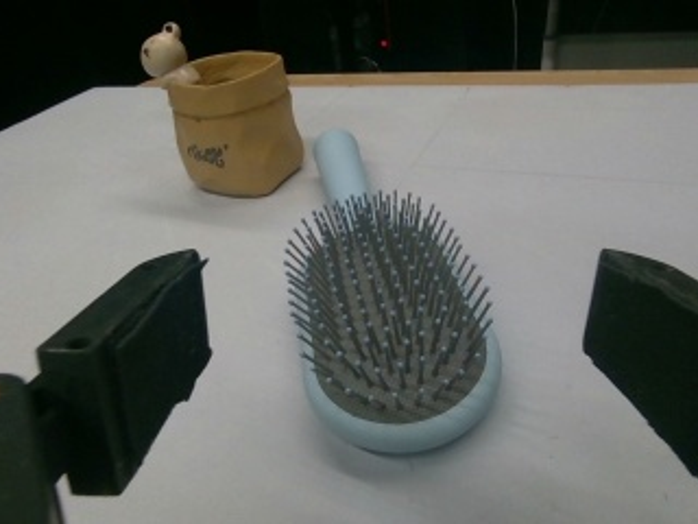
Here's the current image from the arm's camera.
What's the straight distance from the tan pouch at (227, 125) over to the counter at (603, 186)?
~21.8 cm
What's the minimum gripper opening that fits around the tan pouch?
~7.5 cm
